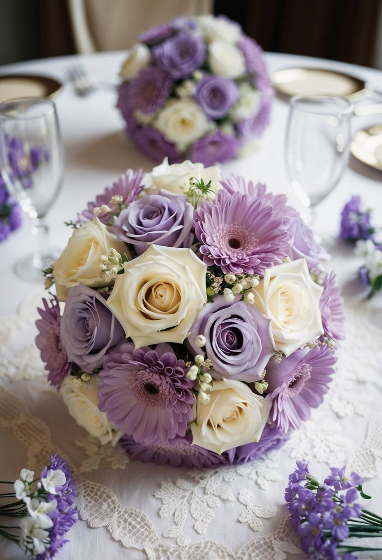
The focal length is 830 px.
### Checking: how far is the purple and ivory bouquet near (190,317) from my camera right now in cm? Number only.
71.5

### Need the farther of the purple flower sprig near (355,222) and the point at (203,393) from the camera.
purple flower sprig near (355,222)

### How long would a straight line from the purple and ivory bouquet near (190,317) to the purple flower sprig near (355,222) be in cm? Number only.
39.3

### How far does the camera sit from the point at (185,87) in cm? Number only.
111.4

